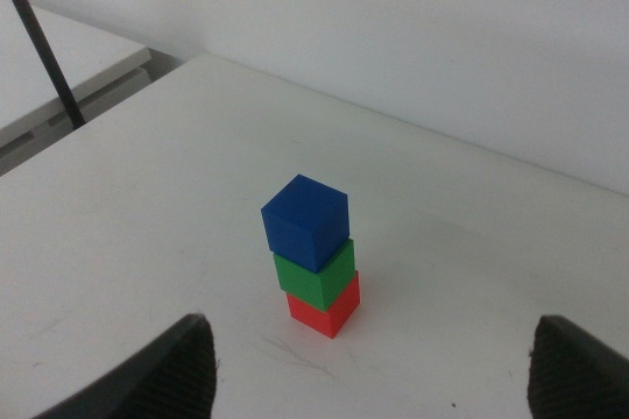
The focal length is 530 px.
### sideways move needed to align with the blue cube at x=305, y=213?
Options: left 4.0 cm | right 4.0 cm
left 4.0 cm

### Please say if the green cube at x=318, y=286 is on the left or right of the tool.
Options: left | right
left

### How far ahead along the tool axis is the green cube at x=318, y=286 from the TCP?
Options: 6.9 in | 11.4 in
11.4 in

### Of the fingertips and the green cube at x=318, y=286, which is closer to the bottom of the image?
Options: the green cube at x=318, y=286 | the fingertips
the fingertips

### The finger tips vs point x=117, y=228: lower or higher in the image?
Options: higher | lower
lower

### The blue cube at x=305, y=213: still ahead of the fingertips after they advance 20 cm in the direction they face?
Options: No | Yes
Yes

